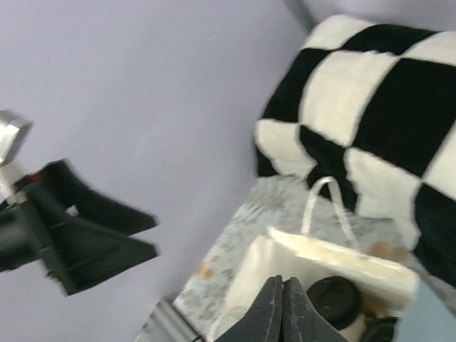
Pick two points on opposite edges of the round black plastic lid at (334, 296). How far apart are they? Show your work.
Actual span ≈ 7.6 cm
Endpoints: (319, 281), (356, 318)
Apparent span = sqrt((356 - 319)^2 + (318 - 281)^2) = 52 px
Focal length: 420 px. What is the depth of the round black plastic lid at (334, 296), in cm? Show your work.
Distance from the camera = focal length * actual span / apparent span = 420 * 7.6 / 52 = 61.4 cm
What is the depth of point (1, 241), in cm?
35.6
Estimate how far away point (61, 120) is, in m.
0.731
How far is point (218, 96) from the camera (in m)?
0.901
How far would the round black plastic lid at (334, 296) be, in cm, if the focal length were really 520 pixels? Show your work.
Distance from the camera = focal length * actual span / apparent span = 520 * 7.6 / 52 = 76.0 cm
